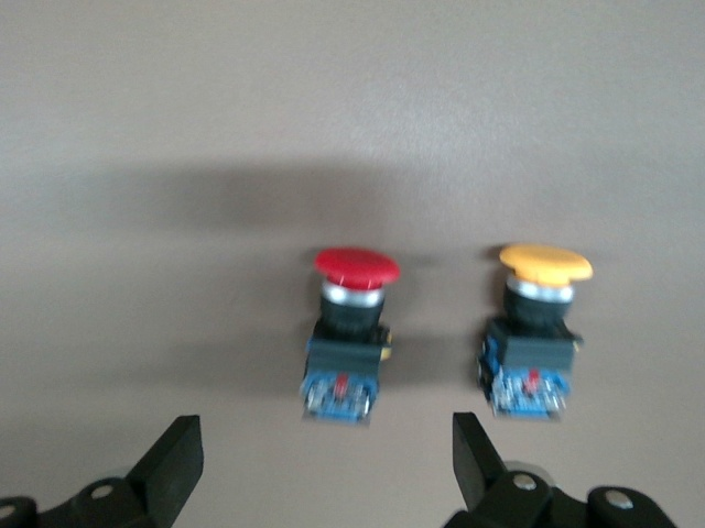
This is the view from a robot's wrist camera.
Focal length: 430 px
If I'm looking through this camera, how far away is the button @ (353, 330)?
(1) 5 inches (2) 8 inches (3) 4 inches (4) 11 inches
(2) 8 inches

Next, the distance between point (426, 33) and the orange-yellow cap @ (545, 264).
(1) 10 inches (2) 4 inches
(2) 4 inches

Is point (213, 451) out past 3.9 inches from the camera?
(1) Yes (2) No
(1) Yes

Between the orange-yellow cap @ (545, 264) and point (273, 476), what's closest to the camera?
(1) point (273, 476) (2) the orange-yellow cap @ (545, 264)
(2) the orange-yellow cap @ (545, 264)

